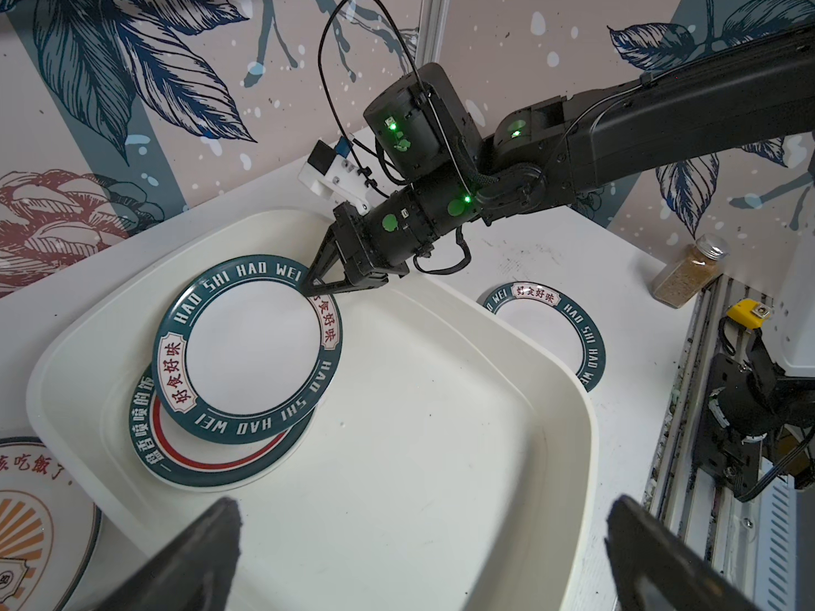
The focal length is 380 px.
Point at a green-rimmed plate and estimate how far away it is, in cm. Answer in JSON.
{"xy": [249, 342], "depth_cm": 39.6}
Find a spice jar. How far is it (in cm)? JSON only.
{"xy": [692, 271], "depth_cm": 57.5}
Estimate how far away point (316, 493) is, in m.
0.368
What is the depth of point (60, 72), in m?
0.395
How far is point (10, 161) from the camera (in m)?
0.397
